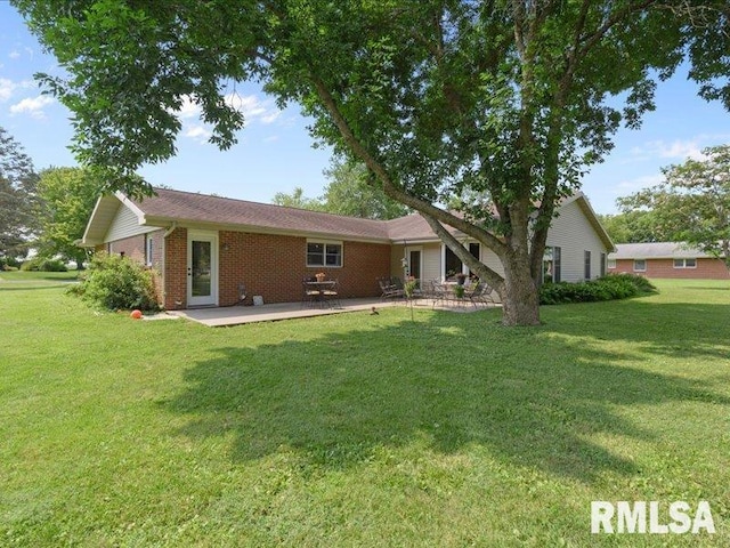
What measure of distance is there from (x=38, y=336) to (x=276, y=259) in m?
7.07

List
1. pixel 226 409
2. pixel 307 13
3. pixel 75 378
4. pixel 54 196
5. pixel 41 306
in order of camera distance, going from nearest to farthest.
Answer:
pixel 226 409 < pixel 75 378 < pixel 307 13 < pixel 41 306 < pixel 54 196

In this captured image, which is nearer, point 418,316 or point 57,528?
point 57,528

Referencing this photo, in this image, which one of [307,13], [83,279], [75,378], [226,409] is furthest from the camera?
[83,279]

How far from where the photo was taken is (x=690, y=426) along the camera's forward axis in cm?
364

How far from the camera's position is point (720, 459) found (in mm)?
3039

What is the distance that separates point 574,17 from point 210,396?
10.9 meters

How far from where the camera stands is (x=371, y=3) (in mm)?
8664

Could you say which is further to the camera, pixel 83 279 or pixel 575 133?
pixel 83 279

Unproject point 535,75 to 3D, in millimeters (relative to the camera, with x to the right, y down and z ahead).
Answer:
(3240, -3761, 7457)

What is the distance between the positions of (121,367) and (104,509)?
3.66 m

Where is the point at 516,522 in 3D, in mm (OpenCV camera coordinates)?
(911, 1495, 2365)

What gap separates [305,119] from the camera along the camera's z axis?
10.7 meters

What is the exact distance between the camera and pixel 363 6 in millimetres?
8641

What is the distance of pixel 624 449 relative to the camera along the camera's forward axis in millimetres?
3217

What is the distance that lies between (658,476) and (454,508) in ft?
5.19

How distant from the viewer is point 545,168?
25.7 feet

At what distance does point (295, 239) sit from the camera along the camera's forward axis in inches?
558

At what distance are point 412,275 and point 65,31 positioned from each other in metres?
14.3

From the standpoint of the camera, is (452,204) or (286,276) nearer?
(452,204)

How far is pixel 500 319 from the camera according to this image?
10.1 metres

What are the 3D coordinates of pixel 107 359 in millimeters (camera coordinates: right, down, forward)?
(-3956, 1307, 6035)

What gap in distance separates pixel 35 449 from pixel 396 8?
988cm
